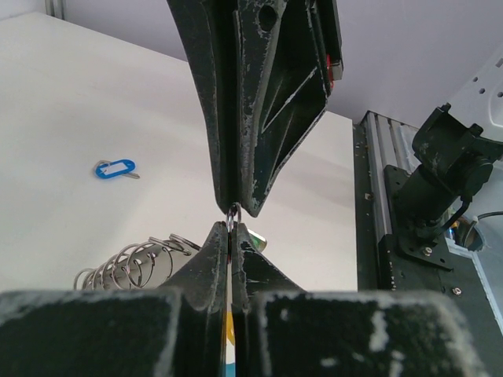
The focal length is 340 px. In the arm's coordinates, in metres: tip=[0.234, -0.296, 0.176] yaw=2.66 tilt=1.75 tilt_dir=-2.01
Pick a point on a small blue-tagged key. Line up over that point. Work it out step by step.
Small blue-tagged key: at (108, 169)
Going straight down, the gripper lands at: (230, 230)
Gap right in the picture ≈ -0.113 m
Gap up in the picture ≈ 0.220 m
Picture right, in the arm's axes = (cos(yaw), sin(yaw)) = (cos(2.66), sin(2.66)) = (-0.886, 0.463)
Picture up, in the arm's axes = (-sin(yaw), cos(yaw)) = (-0.463, -0.886)
Move = gap right × picture right + gap up × picture up = -0.113 × (-0.886, 0.463) + 0.220 × (-0.463, -0.886) = (-0.002, -0.247) m
Goal = tip + move = (0.234, -0.296) + (-0.002, -0.247) = (0.232, -0.543) m
Length of the move = √((-0.002)² + (-0.247)²) = 0.247 m
Lined up to begin with (within 0.02 m)? 0.247 ≥ 0.02, so no
